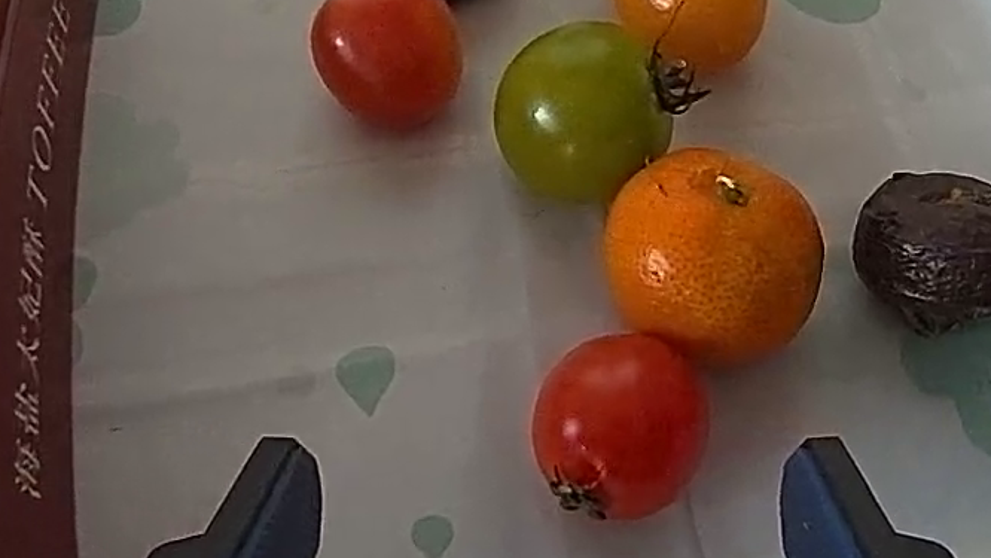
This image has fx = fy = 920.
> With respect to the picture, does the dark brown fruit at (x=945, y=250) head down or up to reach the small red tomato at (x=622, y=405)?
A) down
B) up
A
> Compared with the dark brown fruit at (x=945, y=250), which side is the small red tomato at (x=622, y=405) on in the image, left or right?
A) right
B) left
B
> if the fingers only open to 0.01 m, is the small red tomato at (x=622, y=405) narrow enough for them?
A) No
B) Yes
A
